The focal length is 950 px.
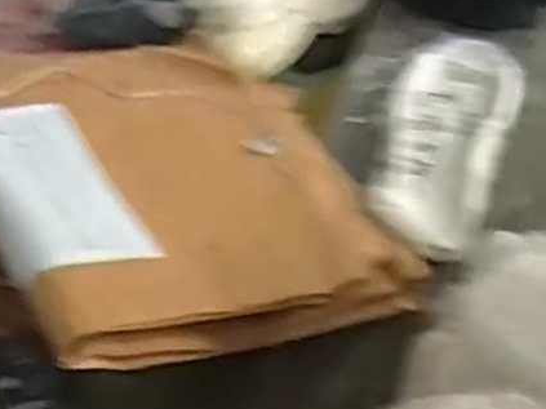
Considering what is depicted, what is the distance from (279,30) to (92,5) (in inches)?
8.58

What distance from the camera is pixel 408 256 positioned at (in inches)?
27.37

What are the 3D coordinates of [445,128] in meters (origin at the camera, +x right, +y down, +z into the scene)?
(0.150, -0.066, 0.830)

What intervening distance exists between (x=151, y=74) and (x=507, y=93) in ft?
1.045

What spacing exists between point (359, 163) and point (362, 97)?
0.088 meters

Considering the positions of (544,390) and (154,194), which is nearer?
(544,390)

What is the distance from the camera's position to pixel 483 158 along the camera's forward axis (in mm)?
797

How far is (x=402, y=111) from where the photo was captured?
0.852 metres

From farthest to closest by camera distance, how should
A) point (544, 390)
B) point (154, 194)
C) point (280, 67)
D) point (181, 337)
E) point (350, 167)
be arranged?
1. point (280, 67)
2. point (350, 167)
3. point (154, 194)
4. point (181, 337)
5. point (544, 390)

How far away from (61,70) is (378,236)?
0.332 m

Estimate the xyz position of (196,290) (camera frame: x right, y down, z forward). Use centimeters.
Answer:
(-4.9, 5.6, 60.8)

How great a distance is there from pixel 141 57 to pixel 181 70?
1.60 inches

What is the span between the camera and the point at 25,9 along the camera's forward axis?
3.363 feet

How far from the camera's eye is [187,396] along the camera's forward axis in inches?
24.77

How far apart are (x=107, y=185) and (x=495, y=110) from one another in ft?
1.180

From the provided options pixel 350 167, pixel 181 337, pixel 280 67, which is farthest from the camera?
pixel 280 67

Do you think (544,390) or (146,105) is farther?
(146,105)

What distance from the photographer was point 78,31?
102.6 centimetres

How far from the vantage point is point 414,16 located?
0.943m

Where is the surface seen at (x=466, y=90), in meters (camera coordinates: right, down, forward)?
(0.175, -0.103, 0.865)

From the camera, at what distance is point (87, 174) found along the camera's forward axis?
0.687m

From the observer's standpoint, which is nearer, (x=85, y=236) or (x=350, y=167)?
(x=85, y=236)

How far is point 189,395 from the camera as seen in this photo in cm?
62.9
